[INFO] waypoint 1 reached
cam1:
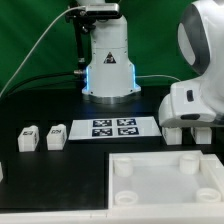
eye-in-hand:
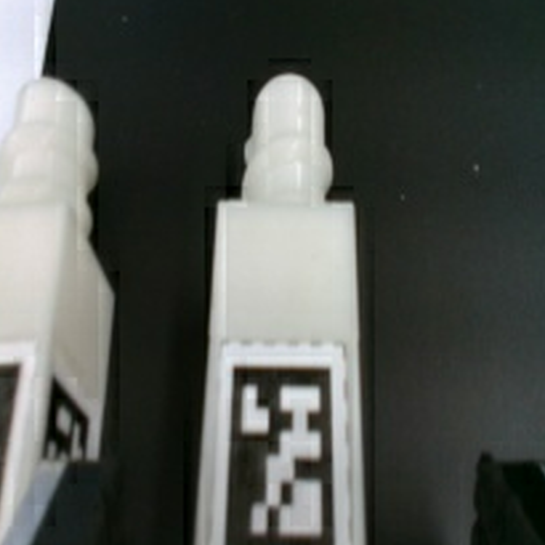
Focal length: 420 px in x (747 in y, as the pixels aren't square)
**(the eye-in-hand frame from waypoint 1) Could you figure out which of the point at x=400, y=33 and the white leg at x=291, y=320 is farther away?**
The point at x=400, y=33

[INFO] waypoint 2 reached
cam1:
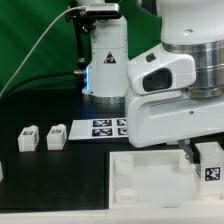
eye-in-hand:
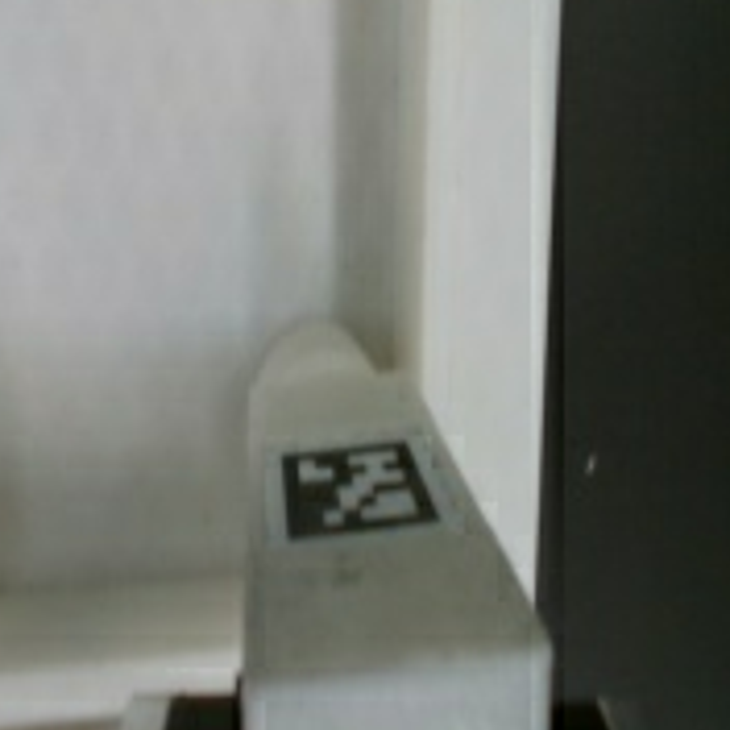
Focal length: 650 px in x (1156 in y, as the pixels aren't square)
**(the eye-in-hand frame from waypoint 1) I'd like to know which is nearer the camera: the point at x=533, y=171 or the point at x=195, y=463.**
The point at x=195, y=463

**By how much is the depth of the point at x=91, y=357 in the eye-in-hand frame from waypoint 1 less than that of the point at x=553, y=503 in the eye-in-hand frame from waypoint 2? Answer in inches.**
3in

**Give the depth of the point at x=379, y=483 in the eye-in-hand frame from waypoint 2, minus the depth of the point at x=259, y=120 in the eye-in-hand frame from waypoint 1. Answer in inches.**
-1in

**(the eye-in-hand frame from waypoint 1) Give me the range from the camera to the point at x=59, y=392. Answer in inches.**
~4in

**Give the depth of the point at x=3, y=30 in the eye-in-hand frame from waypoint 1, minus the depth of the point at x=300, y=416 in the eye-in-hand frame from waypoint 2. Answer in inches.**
2in

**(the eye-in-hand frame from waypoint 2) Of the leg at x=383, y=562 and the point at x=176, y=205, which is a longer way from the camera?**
The point at x=176, y=205

